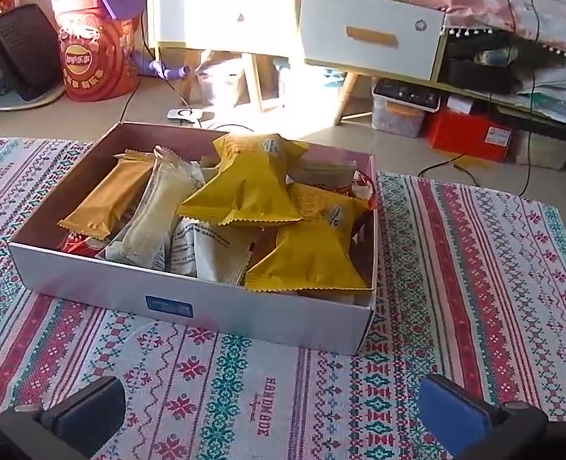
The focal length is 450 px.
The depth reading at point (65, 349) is 27.2 cm.
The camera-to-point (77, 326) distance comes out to 29.0 cm.
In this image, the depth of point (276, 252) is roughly 26.7 cm.
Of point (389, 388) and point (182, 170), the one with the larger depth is point (182, 170).
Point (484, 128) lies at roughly 118.2 cm from the camera.
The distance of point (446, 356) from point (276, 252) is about 14.1 cm.
